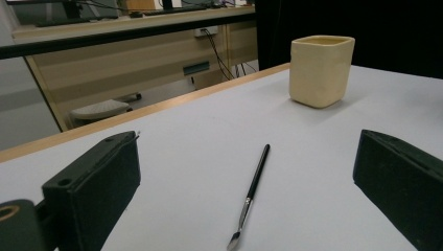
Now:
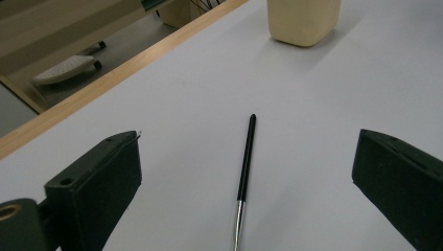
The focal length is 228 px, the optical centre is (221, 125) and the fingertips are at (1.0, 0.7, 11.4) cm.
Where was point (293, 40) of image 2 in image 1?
[307, 101]
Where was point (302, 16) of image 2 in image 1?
[316, 82]
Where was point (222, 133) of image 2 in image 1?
[239, 154]
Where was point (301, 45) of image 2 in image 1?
[313, 106]
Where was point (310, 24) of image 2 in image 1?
[322, 90]
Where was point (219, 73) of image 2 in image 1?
[243, 116]
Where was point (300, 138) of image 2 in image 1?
[306, 166]
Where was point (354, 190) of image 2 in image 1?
[356, 200]
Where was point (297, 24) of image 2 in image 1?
[311, 88]
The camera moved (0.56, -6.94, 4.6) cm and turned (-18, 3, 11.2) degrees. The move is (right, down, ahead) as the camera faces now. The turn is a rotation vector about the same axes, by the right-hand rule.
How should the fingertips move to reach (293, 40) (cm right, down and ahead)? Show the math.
Match in image 1: (307, 101)
Lens distortion: small
Corrected for the turn = (307, 101) rotated by (18, -3, -11.2) degrees = (287, 8)
Shift in y = 8 - 40 = -32 px
Pixels from centre = 8 - 125 = -117 px
Depth = (focal length * move down - pixels from centre * move ahead) / shift = (228 * (-6.94) - (-117) * 4.6) / (-32) = (-1582.32 - (-538.2)) / (-32) = -1044.12 / (-32) = 32.6 cm
Right of the camera: about 10.2 cm
Down from the camera: about -12.3 cm
Offset = (right, down, depth) - fingertips = (10.2, -12.3, 32.6) - (1.0, 0.7, 11.4) = (9.2, -13.0, 21.2) cm
Between the fingers? no
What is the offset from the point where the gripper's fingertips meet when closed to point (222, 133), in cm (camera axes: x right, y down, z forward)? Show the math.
Match in image 1: (239, 154)
Lens distortion: small
Corrected for the turn = (239, 154) rotated by (18, -3, -11.2) degrees = (225, 79)
Shift in y = 79 - 133 = -54 px
Pixels from centre = 79 - 125 = -46 px
Depth = (focal length * move down - pixels from centre * move ahead) / shift = (228 * (-6.94) - (-46) * 4.6) / (-54) = (-1582.32 - (-211.6)) / (-54) = -1370.72 / (-54) = 25.4 cm
Right of the camera = (x - centre x) * depth / focal length = (222 - 221) * 25.4 / 228 = 0.1 cm
Down from the camera = (y - centre y) * depth / focal length = (133 - 125) * 25.4 / 228 = 0.9 cm
Offset = (right, down, depth) - fingertips = (0.1, 0.9, 25.4) - (1.0, 0.7, 11.4) = (-0.9, 0.2, 14.0) cm
Between the fingers? no
